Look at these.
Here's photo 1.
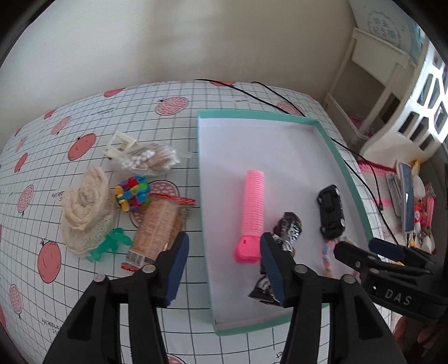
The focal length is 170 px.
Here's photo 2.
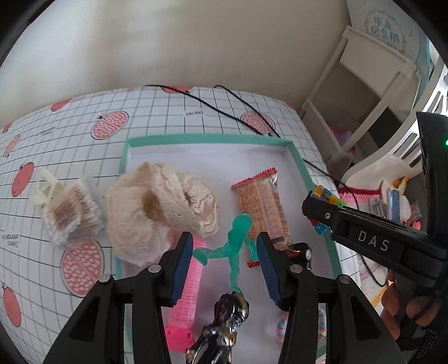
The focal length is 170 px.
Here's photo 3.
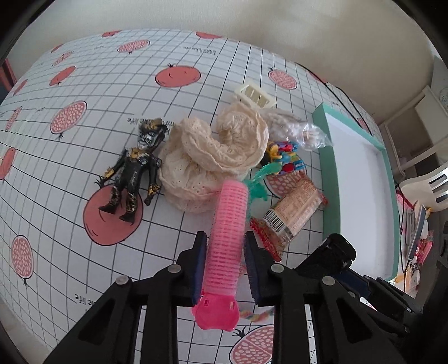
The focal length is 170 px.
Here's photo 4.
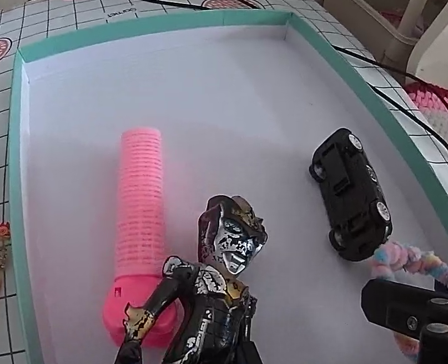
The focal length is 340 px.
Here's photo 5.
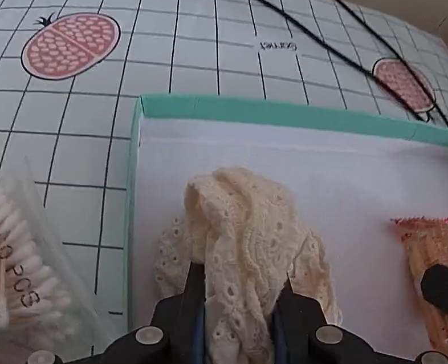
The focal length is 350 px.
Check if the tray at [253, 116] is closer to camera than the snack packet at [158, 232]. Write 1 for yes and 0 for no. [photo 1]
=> 0
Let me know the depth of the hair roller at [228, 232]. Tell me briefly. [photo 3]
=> Somewhere near 11.1 centimeters.
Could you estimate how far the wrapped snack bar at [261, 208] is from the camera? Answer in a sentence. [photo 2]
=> It's about 16.9 centimeters away.
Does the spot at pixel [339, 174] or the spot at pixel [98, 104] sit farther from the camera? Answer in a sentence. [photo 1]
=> I think the spot at pixel [98, 104].
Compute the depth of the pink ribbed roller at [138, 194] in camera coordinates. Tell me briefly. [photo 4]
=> About 14.8 centimeters.
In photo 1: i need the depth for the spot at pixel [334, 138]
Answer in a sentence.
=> The spot at pixel [334, 138] sits about 30.4 centimeters away.
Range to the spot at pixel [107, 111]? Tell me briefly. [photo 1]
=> 28.7 centimeters from the camera.
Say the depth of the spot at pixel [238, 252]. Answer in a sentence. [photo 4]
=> It's 12.9 centimeters away.
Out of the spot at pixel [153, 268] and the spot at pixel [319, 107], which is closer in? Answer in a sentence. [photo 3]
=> That's the spot at pixel [153, 268].
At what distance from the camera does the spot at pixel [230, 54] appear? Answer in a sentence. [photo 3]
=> The depth is 25.9 centimeters.
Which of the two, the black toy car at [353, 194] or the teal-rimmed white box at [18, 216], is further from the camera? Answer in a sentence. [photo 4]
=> It's the black toy car.
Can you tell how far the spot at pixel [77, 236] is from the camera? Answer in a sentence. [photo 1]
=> I'd say 13.8 centimeters.
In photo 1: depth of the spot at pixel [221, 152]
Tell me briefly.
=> Roughly 24.3 centimeters.
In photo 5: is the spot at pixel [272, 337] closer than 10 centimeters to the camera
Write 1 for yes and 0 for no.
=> 1
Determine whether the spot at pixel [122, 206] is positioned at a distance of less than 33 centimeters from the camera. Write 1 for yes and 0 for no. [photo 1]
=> 1
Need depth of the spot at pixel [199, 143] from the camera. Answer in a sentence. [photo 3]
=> Its depth is about 13.3 centimeters.
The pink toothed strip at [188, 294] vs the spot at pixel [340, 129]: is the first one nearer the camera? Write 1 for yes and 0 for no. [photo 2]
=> 1
